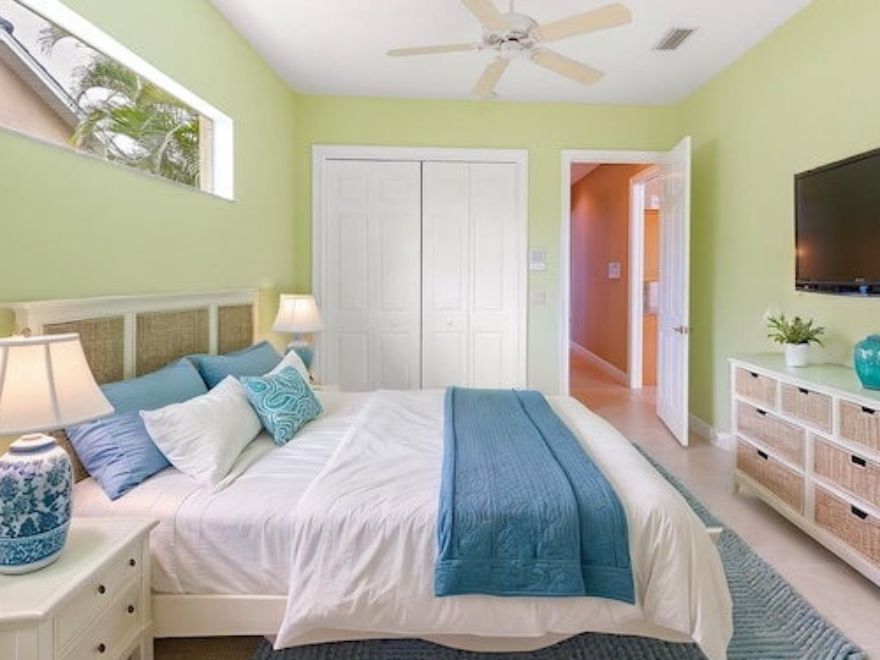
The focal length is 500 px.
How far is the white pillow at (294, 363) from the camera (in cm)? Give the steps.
Edge pixels: (270, 372), (311, 383)
True size ≈ 24.4 cm
Size in pixels = √((311 - 270)² + (383 - 372)²) = 42 px
Depth = focal length · true size / size in pixels = 500 · 24.4 / 42 = 290.5 cm
